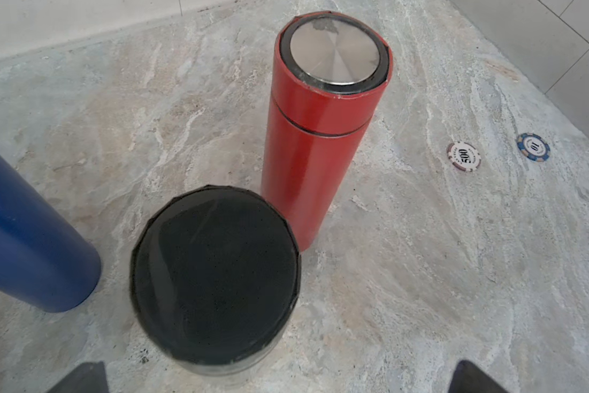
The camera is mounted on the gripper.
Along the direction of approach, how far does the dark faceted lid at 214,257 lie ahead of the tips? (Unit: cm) 4.1
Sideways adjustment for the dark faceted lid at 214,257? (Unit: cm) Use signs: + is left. 2.3
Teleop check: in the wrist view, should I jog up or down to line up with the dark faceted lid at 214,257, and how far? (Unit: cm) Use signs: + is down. -0.2
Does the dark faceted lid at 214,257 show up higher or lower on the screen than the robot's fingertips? higher
